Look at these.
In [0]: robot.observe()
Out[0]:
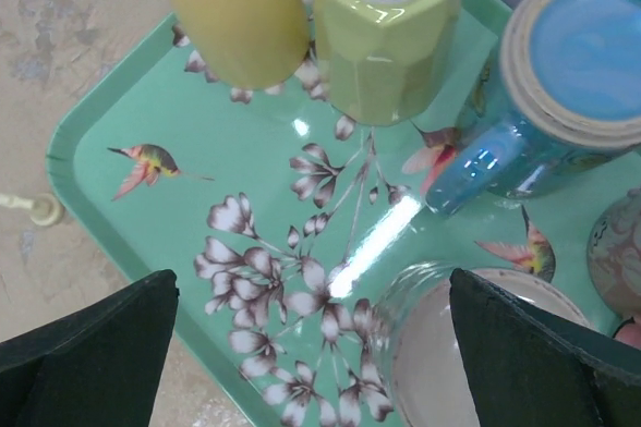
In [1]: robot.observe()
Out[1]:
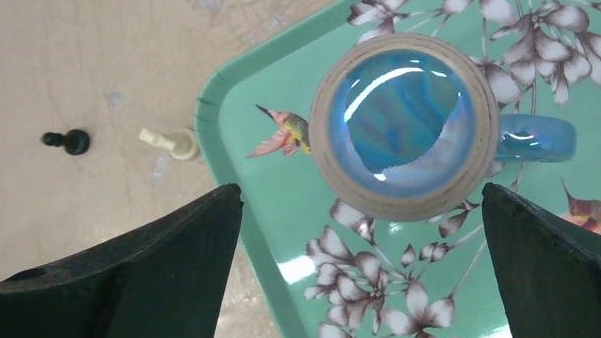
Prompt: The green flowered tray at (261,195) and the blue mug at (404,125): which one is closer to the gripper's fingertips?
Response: the blue mug

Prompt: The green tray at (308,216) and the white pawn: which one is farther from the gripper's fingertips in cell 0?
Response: the white pawn

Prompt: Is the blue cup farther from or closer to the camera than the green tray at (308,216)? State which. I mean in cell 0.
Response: closer

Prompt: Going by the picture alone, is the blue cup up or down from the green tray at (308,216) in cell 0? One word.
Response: up

